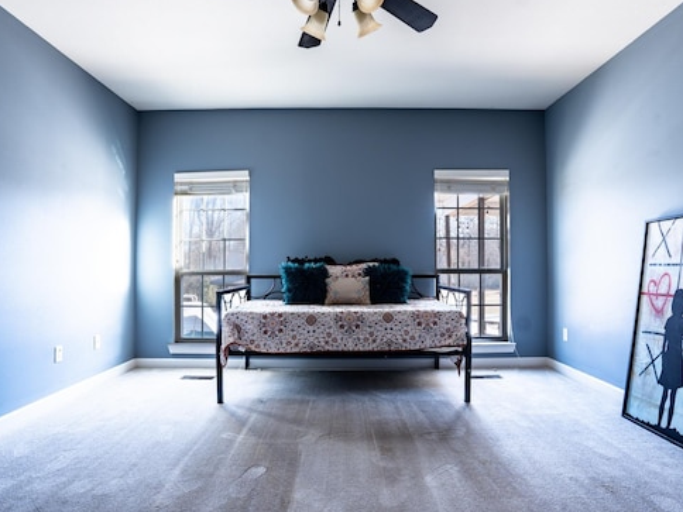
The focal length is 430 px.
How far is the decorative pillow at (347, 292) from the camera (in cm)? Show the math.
Edge pixels: (326, 291), (370, 291)
Real size ≈ 35.2 cm
Apparent size = 370 - 326 = 44 px
Depth = focal length * real size / apparent size = 430 * 35.2 / 44 = 344.0 cm
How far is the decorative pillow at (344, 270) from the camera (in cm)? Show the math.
Edge pixels: (327, 270), (367, 267)
Real size ≈ 34.6 cm
Apparent size = sqrt((367 - 327)^2 + (270 - 267)^2) = 40 px
Depth = focal length * real size / apparent size = 430 * 34.6 / 40 = 371.9 cm
